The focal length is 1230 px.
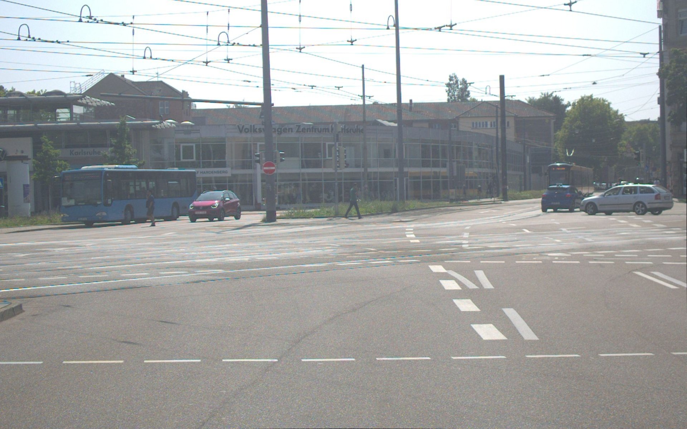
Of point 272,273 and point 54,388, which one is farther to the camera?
point 272,273

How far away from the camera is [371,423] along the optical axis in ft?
26.6

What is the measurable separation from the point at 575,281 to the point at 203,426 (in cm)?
1261

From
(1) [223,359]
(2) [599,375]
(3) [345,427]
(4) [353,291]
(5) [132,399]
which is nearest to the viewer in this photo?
(3) [345,427]

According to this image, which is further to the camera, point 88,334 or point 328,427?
point 88,334

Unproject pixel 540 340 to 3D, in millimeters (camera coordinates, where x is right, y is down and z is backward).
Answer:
(2080, 1349, -12787)

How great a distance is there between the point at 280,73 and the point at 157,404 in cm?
4731

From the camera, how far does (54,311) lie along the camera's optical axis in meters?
15.4

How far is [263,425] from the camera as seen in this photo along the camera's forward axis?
8025 millimetres

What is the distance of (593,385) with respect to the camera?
32.3 ft

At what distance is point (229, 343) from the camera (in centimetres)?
1248

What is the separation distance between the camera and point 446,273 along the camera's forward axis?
21179mm

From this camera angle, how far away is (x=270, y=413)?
8563 millimetres

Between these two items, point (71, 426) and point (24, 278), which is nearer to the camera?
point (71, 426)

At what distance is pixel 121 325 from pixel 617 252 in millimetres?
14895

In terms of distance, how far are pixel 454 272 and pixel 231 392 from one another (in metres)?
12.2

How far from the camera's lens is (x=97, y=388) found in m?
9.62

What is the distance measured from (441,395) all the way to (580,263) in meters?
14.6

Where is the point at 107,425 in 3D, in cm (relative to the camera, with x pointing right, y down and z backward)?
(-153, 141, -804)

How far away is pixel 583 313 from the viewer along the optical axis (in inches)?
607

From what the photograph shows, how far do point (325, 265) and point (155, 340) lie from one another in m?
10.6

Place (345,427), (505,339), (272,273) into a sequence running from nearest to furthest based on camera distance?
(345,427), (505,339), (272,273)

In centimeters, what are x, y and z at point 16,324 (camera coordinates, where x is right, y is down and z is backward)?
(-368, 129, -1388)
